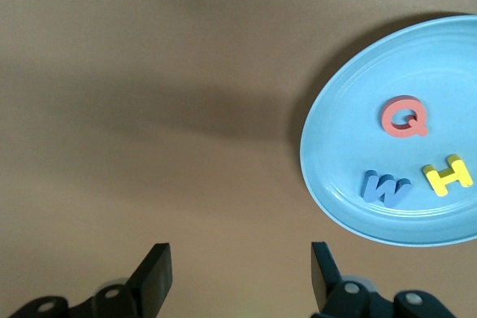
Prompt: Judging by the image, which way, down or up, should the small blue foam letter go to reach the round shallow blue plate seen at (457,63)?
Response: up

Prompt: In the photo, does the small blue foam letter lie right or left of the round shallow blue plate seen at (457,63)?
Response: left

